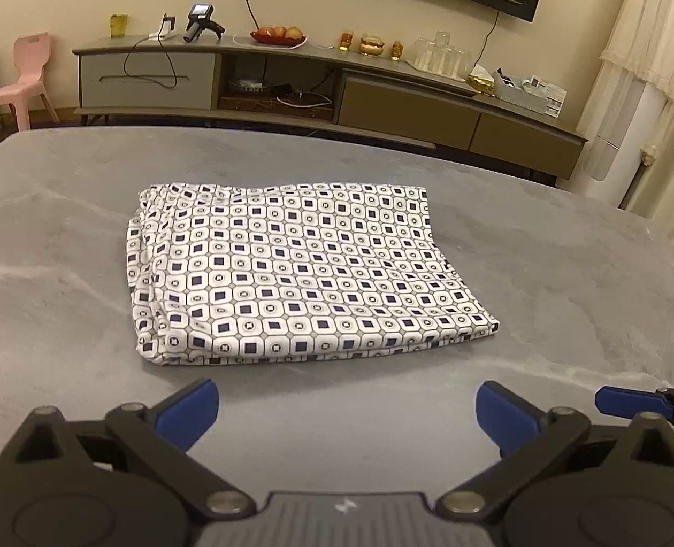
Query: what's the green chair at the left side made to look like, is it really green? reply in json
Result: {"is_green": false, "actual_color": "pink"}
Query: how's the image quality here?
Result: fairly clear, a bit soft and grainy
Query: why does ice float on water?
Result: ice is less dense than liquid water because its molecules spread out as it freezes.
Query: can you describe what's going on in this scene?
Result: a folded piece of white fabric with a dark square pattern lies on a grey marbled table, with black and blue gripper fingers in the foreground. behind it is a long low cabinet holding various items, including a red dish of round food. there's also a pink chair on the left and pale curtains on the right.
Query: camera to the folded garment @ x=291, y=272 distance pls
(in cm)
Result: About 27.4cm
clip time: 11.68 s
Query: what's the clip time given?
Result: 11.68 s
